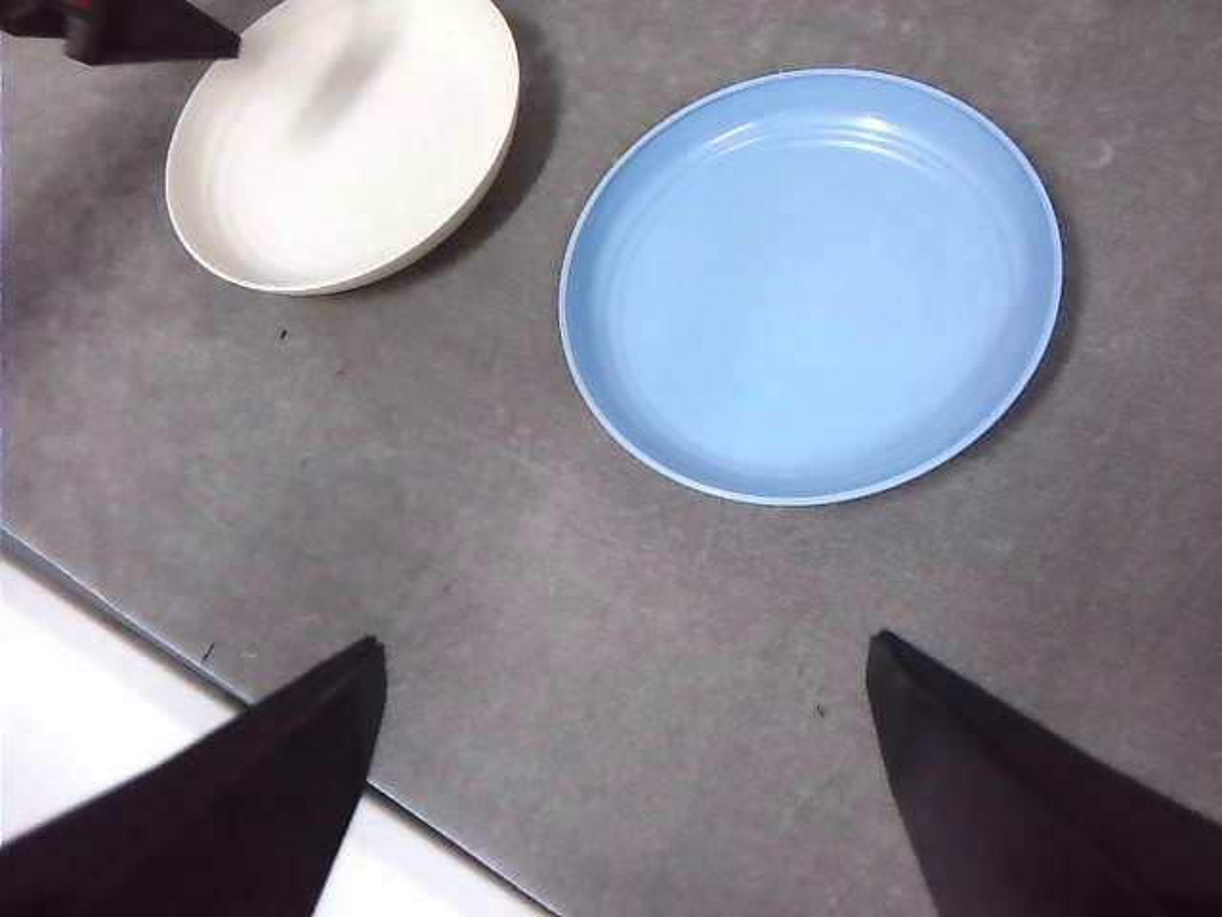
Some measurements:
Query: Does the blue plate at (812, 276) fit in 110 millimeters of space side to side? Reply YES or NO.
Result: NO
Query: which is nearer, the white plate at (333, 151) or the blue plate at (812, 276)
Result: The blue plate.
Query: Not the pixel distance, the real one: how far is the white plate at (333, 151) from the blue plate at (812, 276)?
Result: About 27.0 centimeters, straight-line.
